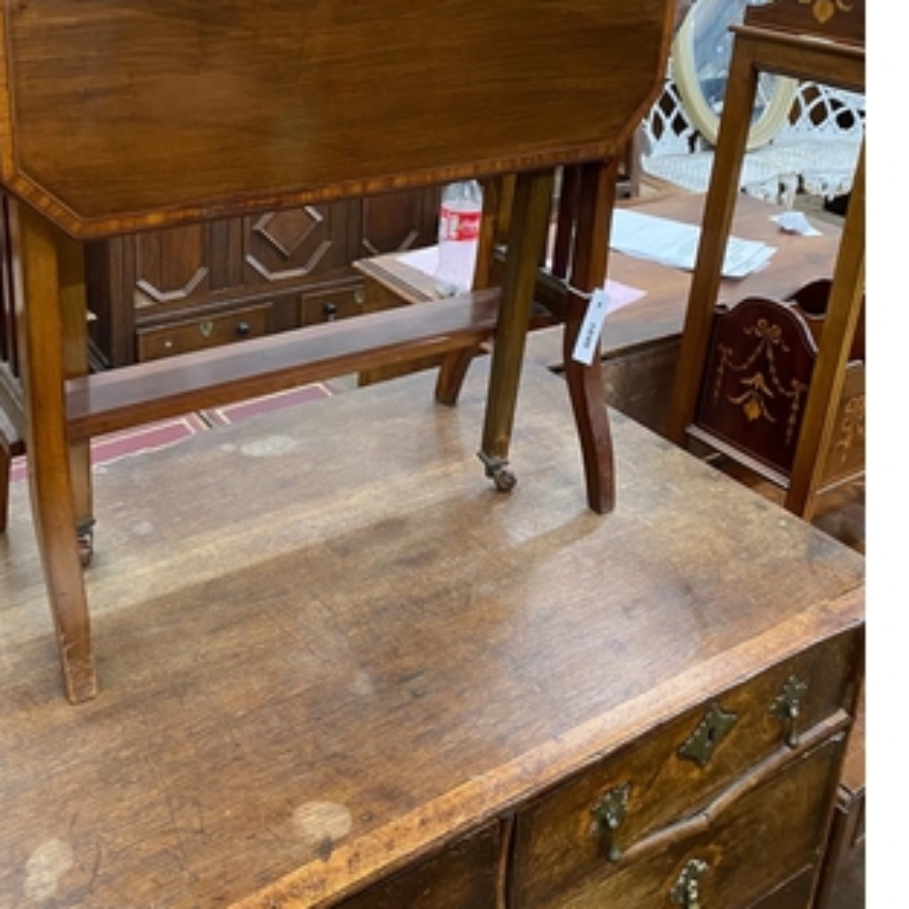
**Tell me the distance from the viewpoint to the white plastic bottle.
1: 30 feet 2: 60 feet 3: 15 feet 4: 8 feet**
4

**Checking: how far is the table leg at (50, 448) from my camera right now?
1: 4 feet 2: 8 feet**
1

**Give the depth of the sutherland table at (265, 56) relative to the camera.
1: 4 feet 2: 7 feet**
1

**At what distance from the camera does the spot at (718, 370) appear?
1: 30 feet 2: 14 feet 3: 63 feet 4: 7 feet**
4

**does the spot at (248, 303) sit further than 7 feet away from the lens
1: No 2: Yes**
2

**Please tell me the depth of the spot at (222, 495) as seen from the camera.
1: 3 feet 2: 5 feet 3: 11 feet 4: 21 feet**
2

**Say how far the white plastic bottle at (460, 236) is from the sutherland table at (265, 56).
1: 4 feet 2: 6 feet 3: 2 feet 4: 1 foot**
1

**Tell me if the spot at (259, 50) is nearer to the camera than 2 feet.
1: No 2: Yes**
1

